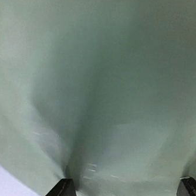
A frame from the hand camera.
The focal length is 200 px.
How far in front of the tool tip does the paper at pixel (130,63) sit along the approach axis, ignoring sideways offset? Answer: 0.9 in.
